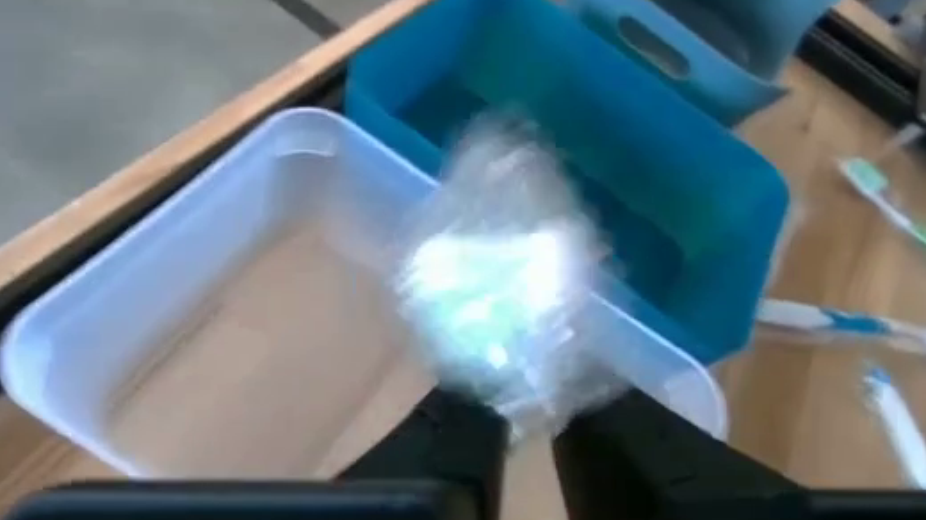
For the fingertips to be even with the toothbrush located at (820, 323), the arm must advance 19 centimetres.
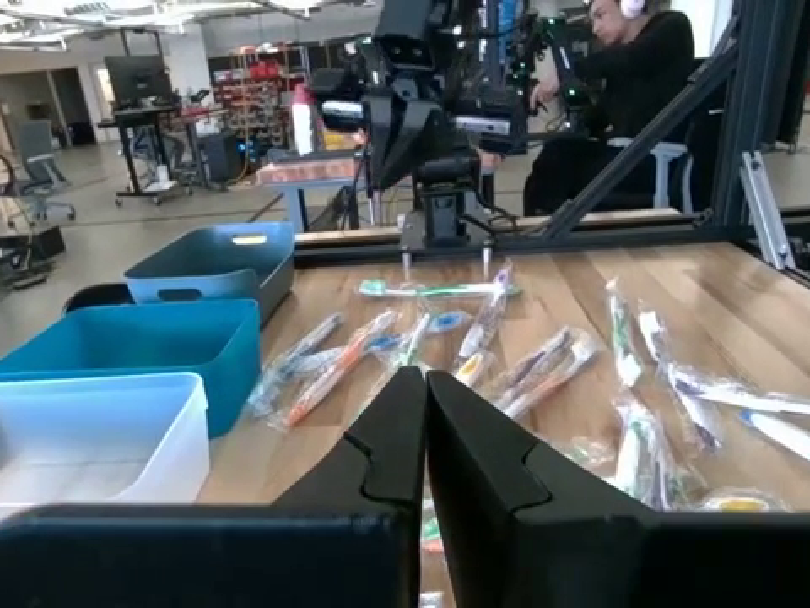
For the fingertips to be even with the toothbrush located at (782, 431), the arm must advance 21 centimetres.
